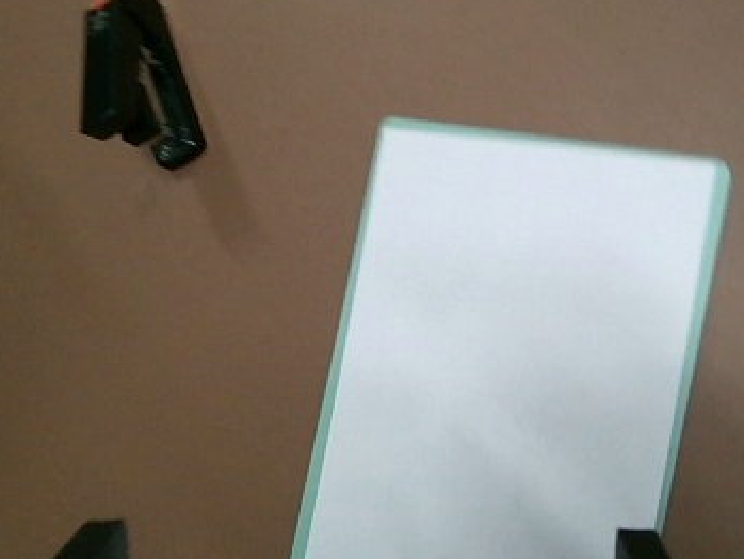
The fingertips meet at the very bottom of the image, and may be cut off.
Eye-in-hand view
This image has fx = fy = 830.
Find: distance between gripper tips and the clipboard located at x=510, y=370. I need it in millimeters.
339 millimeters

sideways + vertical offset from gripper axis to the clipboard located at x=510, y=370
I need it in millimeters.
60 millimeters to the right, 53 millimeters down

